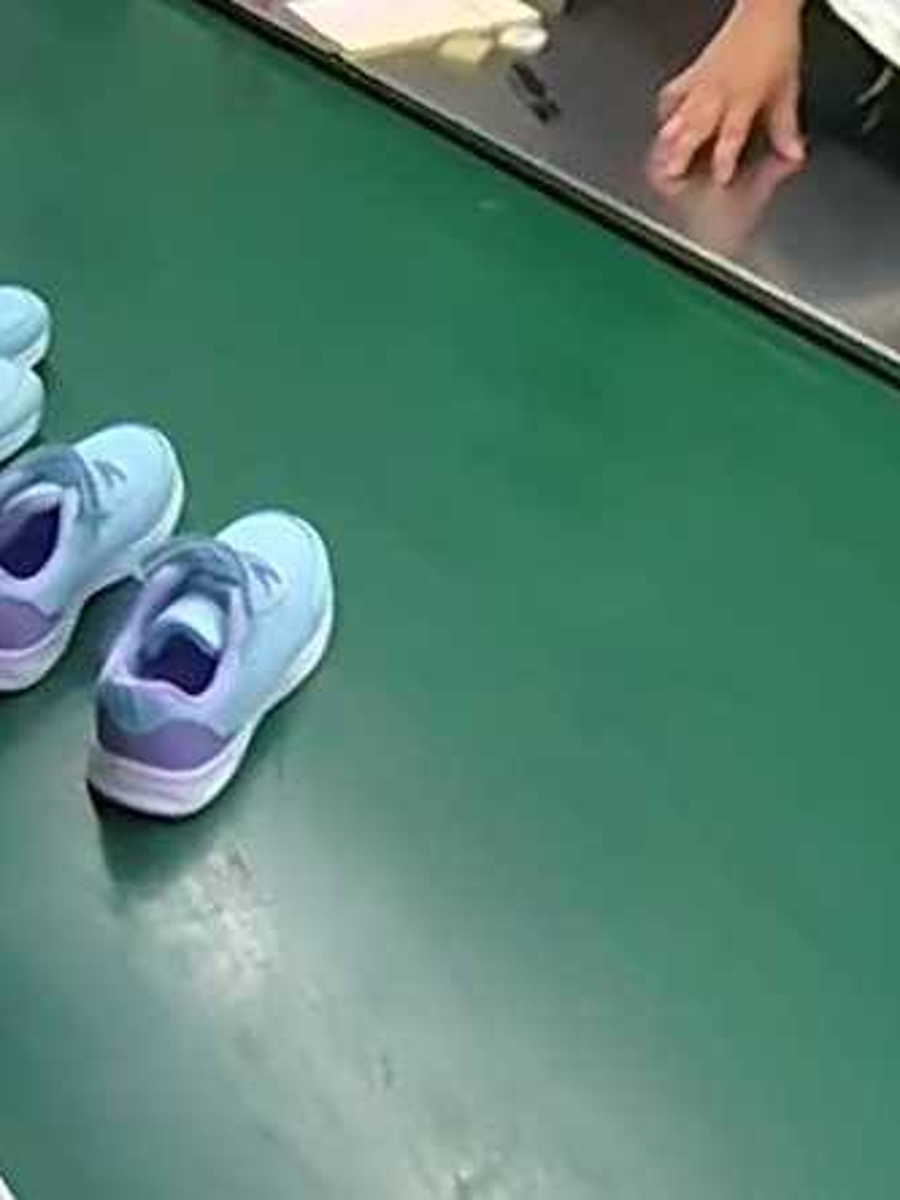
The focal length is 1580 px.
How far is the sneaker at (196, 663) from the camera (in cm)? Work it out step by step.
Edge pixels: (279, 511), (147, 816)
Physical size parallel to the image plane ≈ 16.7 cm
Apparent size = √((279 − 147)² + (816 − 511)²) = 332 px
Distance = focal length × physical size / apparent size = 1580 × 16.7 / 332 = 79.5 cm
